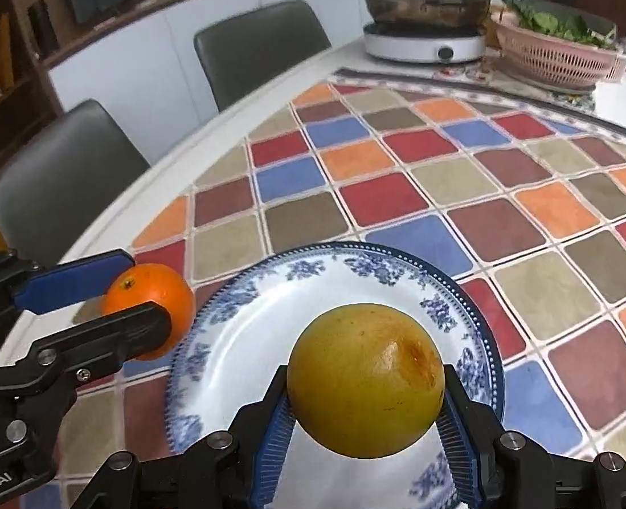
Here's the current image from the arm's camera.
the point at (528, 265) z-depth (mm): 237
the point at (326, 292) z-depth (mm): 254
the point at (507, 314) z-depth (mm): 215
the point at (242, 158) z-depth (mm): 428
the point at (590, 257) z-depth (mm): 228
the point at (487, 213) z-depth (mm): 283
